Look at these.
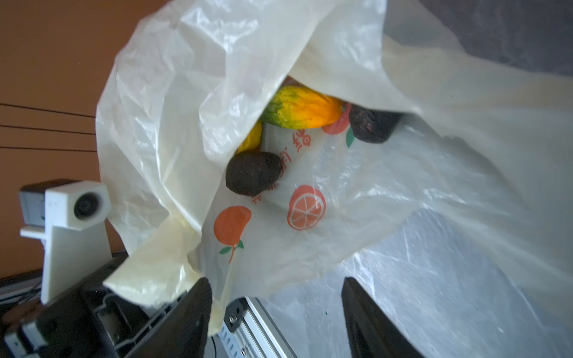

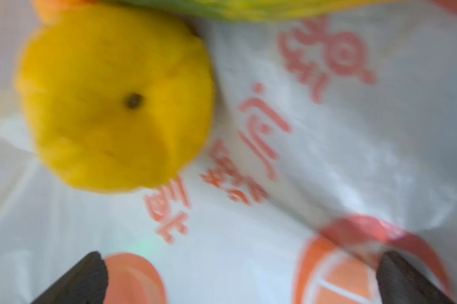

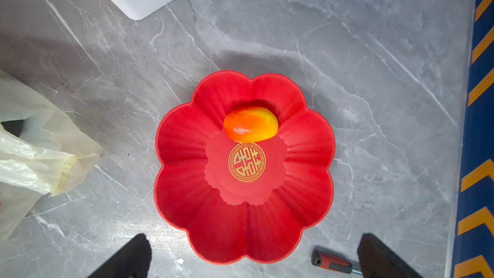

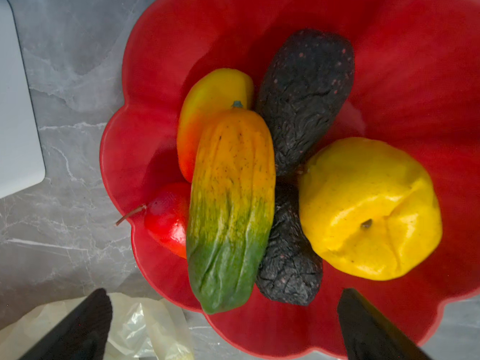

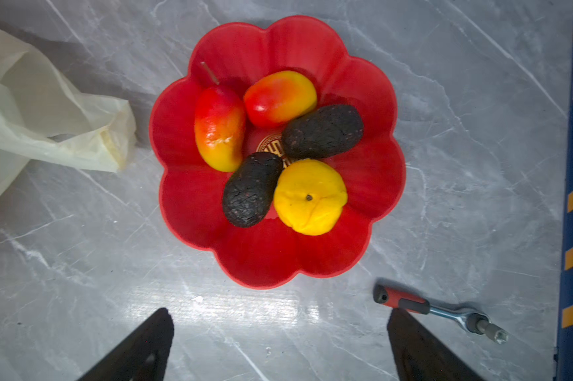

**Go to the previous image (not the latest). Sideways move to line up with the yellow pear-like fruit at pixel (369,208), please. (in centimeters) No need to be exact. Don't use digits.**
seven centimetres to the right

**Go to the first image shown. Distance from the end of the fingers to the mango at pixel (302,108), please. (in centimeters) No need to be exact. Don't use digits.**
sixteen centimetres

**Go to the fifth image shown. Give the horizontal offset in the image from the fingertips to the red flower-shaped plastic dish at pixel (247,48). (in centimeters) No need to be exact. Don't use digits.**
three centimetres to the left

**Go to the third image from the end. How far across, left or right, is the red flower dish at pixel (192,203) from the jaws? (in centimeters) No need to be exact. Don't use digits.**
nine centimetres to the left

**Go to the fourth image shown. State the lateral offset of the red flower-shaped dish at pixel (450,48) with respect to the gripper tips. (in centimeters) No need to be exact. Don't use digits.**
eleven centimetres to the right

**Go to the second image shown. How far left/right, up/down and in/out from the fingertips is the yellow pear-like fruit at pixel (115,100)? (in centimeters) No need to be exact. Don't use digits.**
five centimetres to the left, five centimetres up, three centimetres forward

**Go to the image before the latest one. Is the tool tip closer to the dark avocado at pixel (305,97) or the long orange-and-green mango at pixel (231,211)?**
the long orange-and-green mango

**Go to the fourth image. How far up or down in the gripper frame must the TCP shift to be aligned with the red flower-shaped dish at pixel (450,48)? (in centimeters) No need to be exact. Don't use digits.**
eight centimetres up

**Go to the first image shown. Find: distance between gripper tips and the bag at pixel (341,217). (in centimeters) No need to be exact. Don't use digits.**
fifteen centimetres

